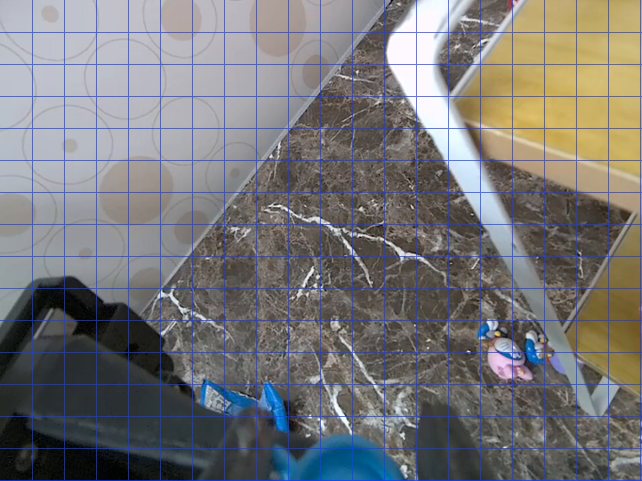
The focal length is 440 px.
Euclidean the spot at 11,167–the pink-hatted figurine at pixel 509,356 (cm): 61.8
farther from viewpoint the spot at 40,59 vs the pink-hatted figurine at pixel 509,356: spot at 40,59
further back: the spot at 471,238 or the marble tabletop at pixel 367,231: marble tabletop at pixel 367,231
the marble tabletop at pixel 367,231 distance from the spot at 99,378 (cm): 43.1
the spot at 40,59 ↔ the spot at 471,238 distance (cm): 55.5
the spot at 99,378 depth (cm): 12.0
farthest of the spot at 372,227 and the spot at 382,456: spot at 372,227
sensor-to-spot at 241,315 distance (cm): 59.0
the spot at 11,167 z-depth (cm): 58.5
